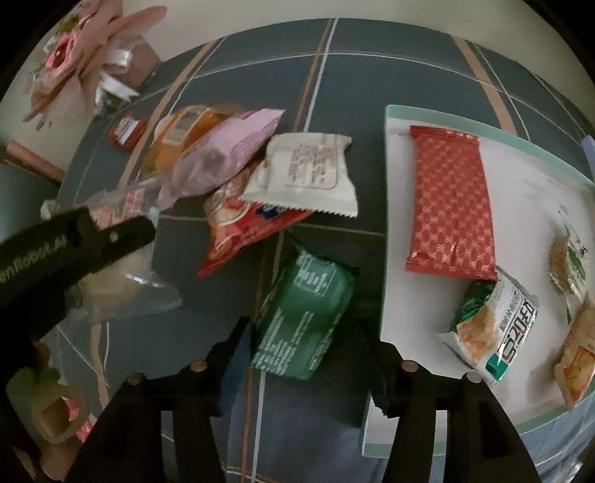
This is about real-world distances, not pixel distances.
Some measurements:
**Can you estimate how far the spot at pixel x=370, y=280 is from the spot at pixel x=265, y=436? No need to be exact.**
about 0.14 meters

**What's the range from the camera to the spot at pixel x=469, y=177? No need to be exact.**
about 0.12 meters

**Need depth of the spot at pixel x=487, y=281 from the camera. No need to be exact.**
about 0.11 meters

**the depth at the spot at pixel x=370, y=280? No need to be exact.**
about 0.14 meters

